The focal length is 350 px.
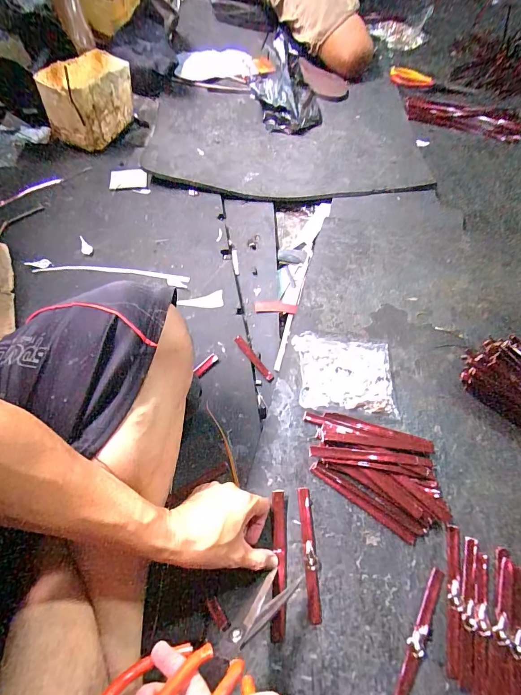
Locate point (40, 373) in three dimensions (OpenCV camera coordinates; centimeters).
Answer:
(-20.9, 2.5, 33.0)

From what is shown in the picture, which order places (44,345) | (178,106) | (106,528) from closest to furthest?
(106,528), (44,345), (178,106)

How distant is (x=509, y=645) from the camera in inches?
14.52

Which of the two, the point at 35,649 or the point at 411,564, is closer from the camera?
the point at 35,649

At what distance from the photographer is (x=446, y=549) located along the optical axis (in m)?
0.415

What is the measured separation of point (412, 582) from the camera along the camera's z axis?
404 mm

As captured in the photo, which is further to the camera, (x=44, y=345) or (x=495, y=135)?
(x=495, y=135)

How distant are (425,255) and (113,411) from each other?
0.577 meters

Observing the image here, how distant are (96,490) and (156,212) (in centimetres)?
54.3

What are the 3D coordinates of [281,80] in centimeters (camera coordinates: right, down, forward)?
(5.0, -64.5, 84.0)

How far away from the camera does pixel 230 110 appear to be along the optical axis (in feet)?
2.889

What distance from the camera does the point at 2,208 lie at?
632 millimetres

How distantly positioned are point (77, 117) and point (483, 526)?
0.949 m

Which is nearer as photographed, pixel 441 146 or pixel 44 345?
pixel 44 345

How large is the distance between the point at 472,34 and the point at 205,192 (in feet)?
3.045

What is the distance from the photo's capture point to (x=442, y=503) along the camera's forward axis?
43.1 centimetres

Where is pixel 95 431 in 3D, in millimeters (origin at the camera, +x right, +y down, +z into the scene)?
(-158, 81, 333)

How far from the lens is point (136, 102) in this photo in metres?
0.830

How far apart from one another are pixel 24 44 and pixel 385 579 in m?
1.293

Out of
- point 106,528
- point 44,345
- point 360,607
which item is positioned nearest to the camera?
point 106,528

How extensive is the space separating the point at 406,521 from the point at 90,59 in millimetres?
1009

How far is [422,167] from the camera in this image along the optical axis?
2.548 feet

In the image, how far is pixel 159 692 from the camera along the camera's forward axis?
28.6cm
